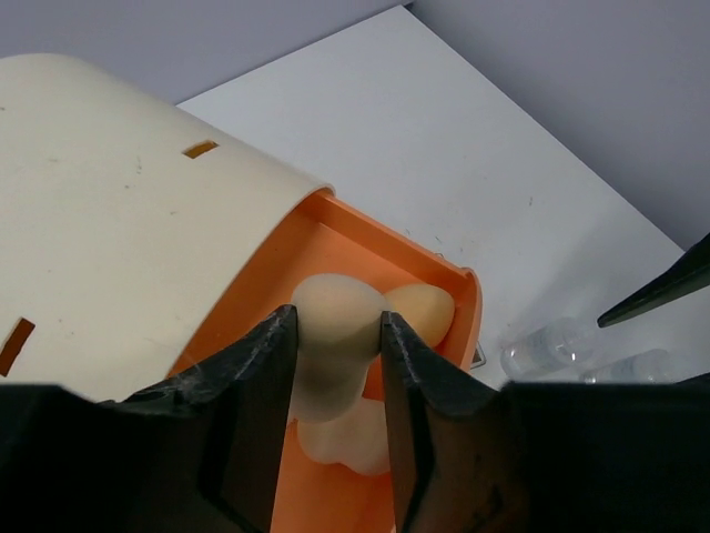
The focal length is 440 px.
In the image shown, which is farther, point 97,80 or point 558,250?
point 558,250

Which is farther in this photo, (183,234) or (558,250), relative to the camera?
(558,250)

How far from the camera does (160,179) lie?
0.190 meters

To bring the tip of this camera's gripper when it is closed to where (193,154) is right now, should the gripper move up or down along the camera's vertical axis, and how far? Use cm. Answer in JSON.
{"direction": "up", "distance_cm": 7.1}

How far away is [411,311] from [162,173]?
136 millimetres

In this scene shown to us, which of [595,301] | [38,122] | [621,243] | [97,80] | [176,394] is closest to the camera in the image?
[176,394]

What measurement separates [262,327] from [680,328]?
1.890ft

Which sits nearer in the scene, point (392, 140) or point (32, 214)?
point (32, 214)

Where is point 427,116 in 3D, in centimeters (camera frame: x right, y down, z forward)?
(9.7, -20.7, 58.3)

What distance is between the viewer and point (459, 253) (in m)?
0.502

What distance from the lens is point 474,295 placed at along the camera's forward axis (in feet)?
0.736

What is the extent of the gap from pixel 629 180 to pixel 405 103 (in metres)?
0.338

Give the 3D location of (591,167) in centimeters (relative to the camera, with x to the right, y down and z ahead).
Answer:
(35.0, -15.3, 64.0)

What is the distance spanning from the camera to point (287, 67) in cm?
57.3

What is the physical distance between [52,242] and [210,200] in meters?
0.062

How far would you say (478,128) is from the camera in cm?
59.2

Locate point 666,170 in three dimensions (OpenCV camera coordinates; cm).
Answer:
(41.4, -13.3, 57.3)

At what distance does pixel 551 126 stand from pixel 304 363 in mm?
639

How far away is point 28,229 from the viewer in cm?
16.9

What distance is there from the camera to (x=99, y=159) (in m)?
0.189

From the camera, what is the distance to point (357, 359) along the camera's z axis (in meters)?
0.154

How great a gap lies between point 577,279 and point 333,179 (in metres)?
0.314

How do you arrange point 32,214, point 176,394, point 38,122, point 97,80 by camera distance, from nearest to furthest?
1. point 176,394
2. point 32,214
3. point 38,122
4. point 97,80

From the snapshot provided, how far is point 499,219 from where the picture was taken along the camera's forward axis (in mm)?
534

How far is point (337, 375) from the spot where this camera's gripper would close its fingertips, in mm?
22

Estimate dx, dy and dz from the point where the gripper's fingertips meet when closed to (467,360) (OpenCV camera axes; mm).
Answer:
(56, 23, 45)

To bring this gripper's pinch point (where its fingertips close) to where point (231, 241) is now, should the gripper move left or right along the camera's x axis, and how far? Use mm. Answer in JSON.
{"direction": "left", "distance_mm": 45}
